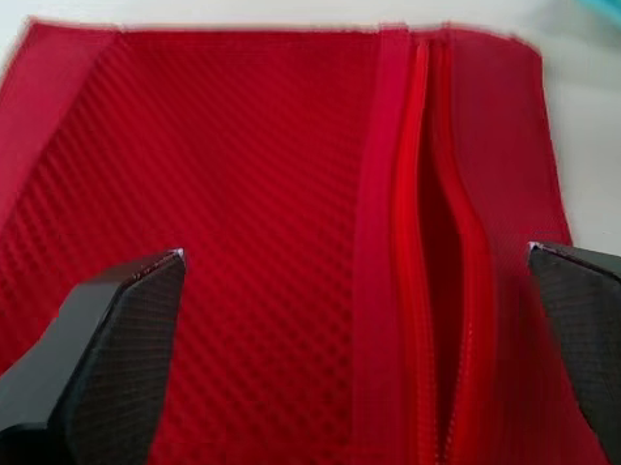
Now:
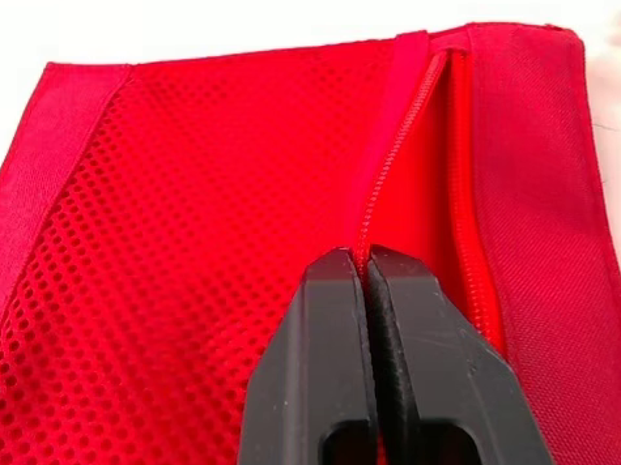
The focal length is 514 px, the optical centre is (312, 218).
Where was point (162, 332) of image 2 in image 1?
hidden
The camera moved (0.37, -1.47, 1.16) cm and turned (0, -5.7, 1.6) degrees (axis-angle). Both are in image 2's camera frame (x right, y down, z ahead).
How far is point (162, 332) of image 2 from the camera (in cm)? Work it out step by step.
Same point in image 1: hidden, so can't triangulate
Depth by eye ~ 13.1 cm
